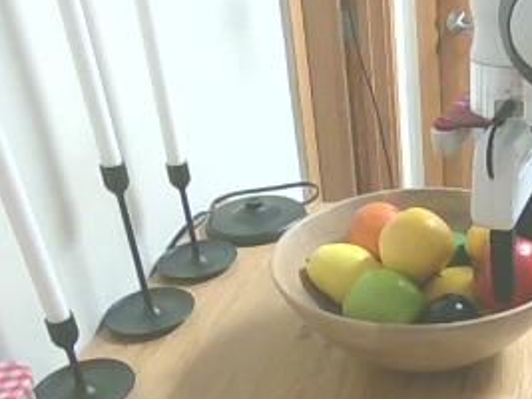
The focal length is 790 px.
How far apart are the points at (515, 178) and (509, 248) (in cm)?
8.7
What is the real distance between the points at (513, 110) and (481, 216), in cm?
9.3
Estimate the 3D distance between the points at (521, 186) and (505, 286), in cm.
11.0
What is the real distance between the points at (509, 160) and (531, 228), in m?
0.180
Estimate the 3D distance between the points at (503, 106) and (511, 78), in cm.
2.4
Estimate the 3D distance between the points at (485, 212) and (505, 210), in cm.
1.7
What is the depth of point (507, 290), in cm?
74.0
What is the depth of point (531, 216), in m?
0.794
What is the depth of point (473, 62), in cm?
67.3
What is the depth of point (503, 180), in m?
0.638
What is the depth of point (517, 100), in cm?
65.9
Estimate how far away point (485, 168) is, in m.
0.640
